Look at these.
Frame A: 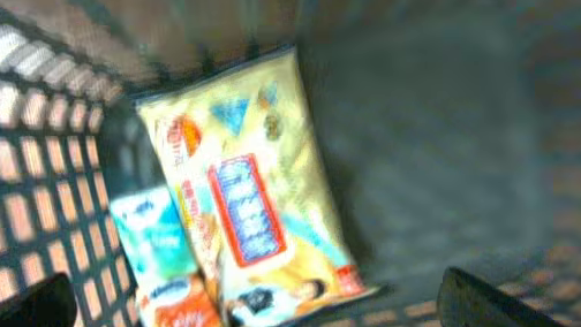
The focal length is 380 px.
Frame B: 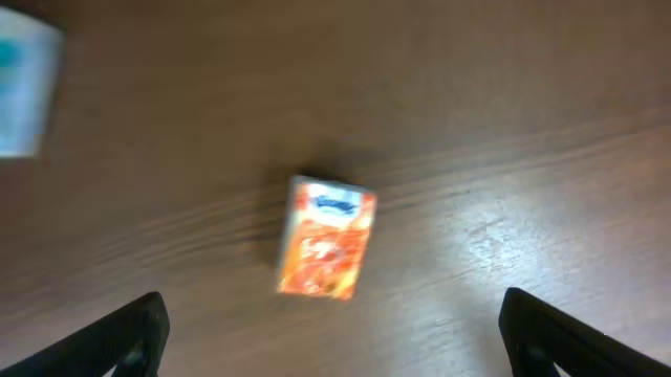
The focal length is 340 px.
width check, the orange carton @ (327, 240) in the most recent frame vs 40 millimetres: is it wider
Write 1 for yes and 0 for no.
1
